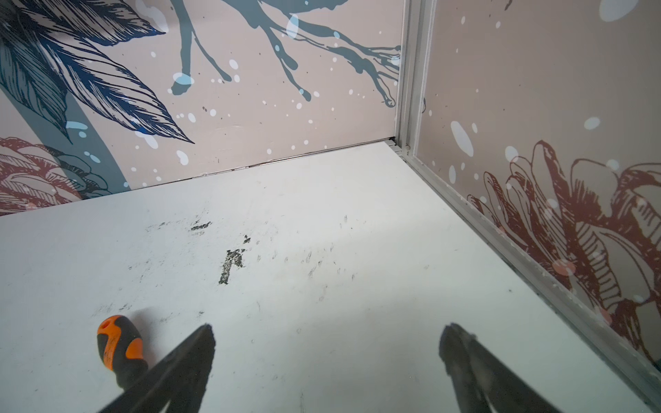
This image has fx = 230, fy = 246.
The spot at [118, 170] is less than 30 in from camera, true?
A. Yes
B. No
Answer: A. Yes
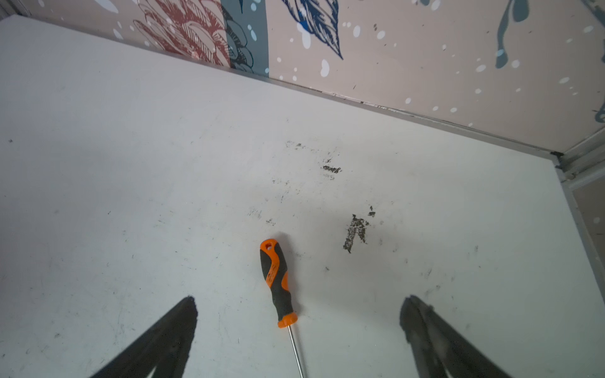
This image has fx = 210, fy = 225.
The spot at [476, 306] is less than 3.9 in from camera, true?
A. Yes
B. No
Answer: B. No
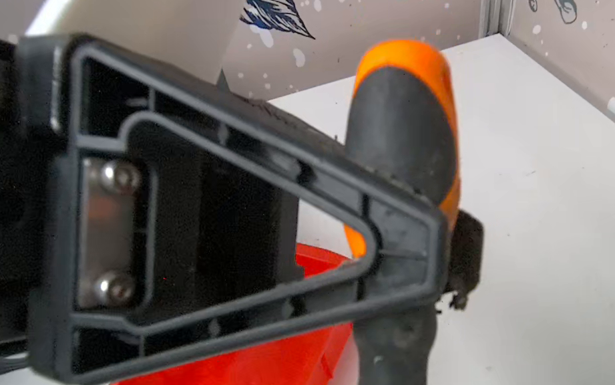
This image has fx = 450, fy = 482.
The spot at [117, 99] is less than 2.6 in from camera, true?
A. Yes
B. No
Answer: B. No
